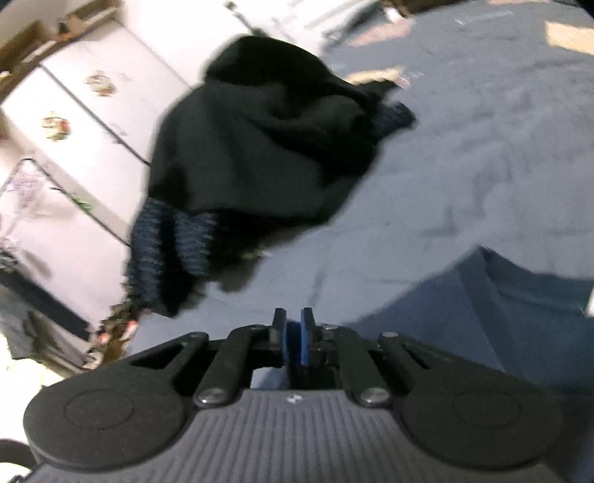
Which would the camera see as farther away: the point at (202, 141) or the point at (118, 176)? Answer: the point at (118, 176)
camera to the point at (102, 62) distance pls Answer: 129.9 cm
What's the camera's distance to the point at (413, 256)? Answer: 21.2 cm
depth from camera for the point at (398, 220) Answer: 24.1 cm
In this picture, how far from the camera is the point at (454, 166)? Answer: 23.0 cm
Depth to the point at (113, 57), please. Answer: 135.5 cm
Distance from the point at (454, 166) to the point at (102, 62)? Answer: 227.9 cm
